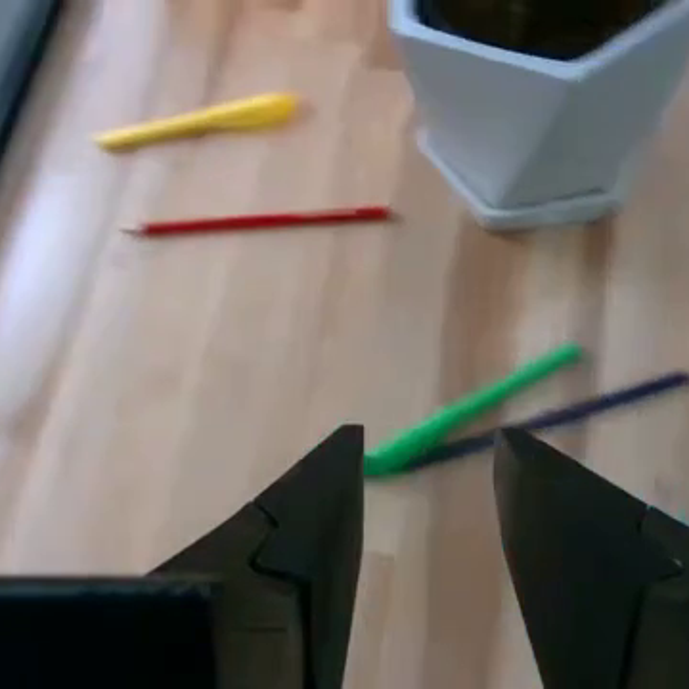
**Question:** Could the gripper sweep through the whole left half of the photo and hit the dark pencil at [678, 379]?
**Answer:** no

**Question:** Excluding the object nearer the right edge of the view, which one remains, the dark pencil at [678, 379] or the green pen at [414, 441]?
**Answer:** the green pen

